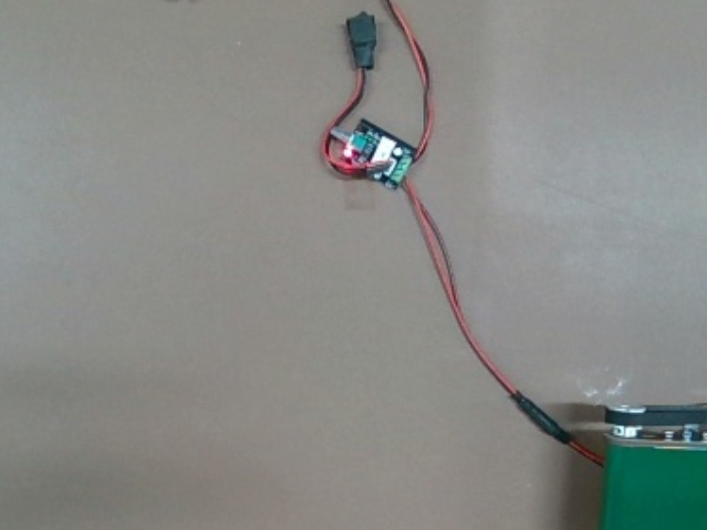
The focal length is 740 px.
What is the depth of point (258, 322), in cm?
57.6
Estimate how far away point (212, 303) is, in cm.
57.3
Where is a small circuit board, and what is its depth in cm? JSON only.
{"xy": [371, 146], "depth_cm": 55.0}
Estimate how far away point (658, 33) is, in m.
0.56
